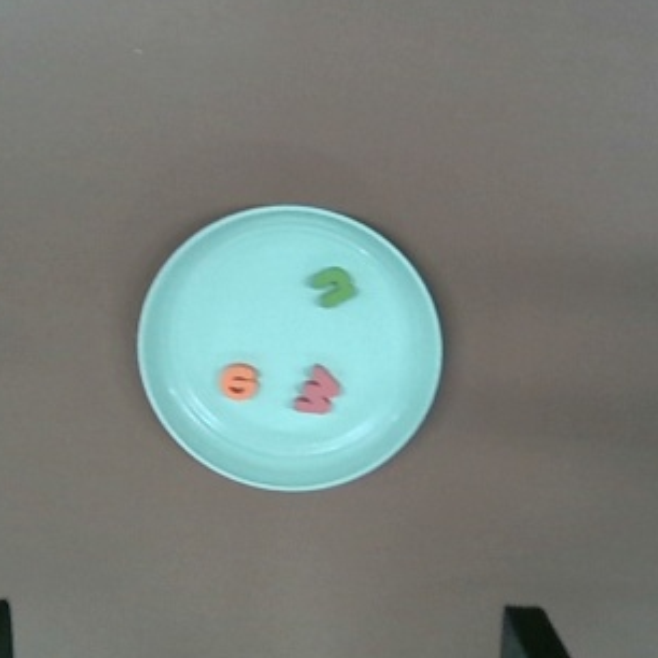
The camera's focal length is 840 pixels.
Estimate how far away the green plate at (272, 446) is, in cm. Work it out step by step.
True size ≈ 20.0 cm
Edge pixels: (136, 348), (441, 348)
Apparent size = 441 − 136 = 305 px
Distance = focal length × true size / apparent size = 840 × 20.0 / 305 = 55.1 cm
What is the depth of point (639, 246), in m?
0.538
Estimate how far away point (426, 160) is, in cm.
52.9
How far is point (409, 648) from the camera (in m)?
0.641
